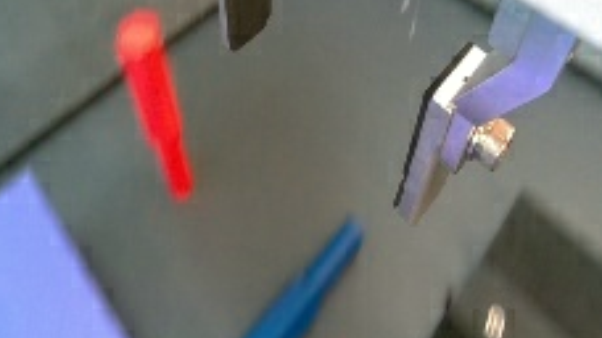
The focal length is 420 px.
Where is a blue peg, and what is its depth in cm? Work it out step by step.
Position in the image: (294, 312)
Edges: (281, 295), (312, 319)
Span in pixels = sqrt((312 - 281)**2 + (319 - 295)**2) = 39 px
Actual span ~ 2.1 cm
Distance from the camera = focal length * actual span / span in pixels = 420 * 2.1 / 39 = 22.6 cm
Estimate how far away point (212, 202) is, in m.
0.28
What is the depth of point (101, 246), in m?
0.27
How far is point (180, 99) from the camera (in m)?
0.33
